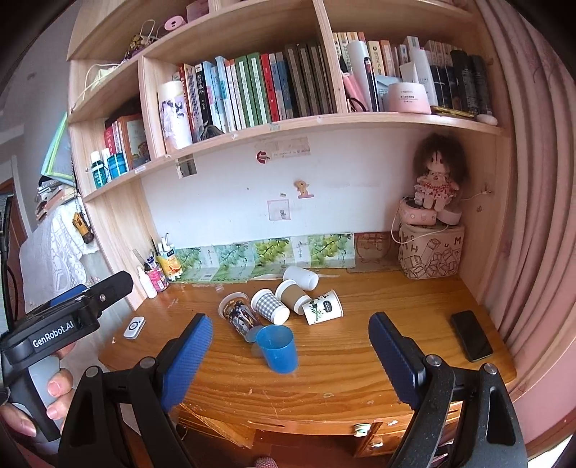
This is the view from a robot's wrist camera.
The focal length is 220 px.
object width the blue plastic cup ... 0.059 m.
depth to the black phone ... 0.351 m.
